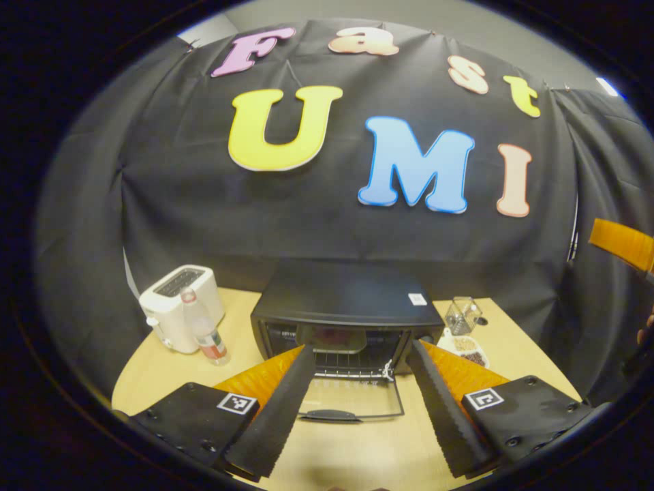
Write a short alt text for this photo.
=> A wide-angle view from a gripper facing a table of kitchen items, with colourful letters on a black curtain behind.
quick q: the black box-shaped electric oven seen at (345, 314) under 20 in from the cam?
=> yes
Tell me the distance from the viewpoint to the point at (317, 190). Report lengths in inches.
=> 23.5 in
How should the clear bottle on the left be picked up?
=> Grip it gently around the body and keep it upright
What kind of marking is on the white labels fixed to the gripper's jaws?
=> Black-and-white square fiducial-style markers
